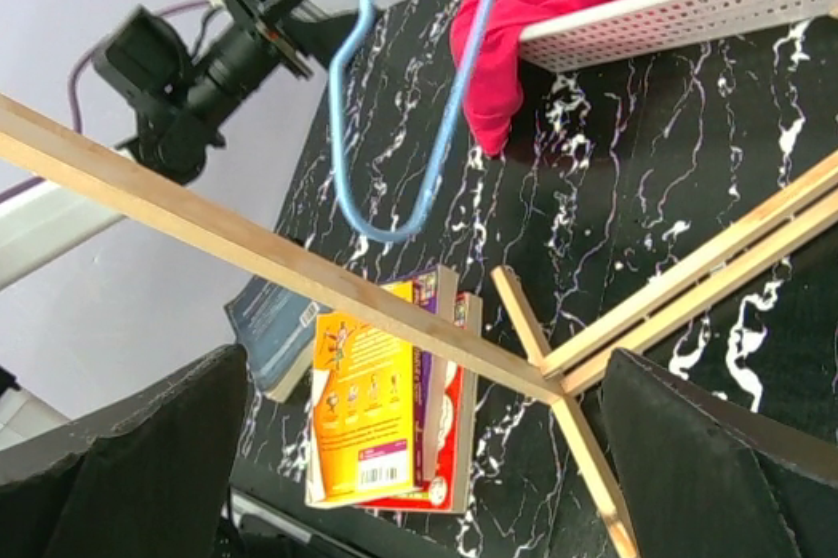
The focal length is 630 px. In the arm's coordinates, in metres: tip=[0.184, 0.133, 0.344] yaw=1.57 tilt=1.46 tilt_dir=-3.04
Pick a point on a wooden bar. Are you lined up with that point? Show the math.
Wooden bar: pixel (669, 280)
Going straight down, the gripper lands at: (823, 533)
Offset right in the image ≈ -0.037 m
Offset up in the image ≈ 0.164 m
Image right, in the arm's axes = (cos(yaw), sin(yaw)) = (cos(1.57), sin(1.57)) = (0.001, 1.000)
Image up, in the arm's axes = (-sin(yaw), cos(yaw)) = (-1.000, 0.001)
Move = offset right × image right + offset up × image up = -0.037 × (0.001, 1.000) + 0.164 × (-1.000, 0.001) = (-0.164, -0.037) m
Target = tip + move = (0.184, 0.133) + (-0.164, -0.037) = (0.020, 0.096) m
Distance to move = √((-0.164)² + (-0.037)²) = 0.168 m
Lined up (within 0.02 m)? 0.168 ≥ 0.02, so no
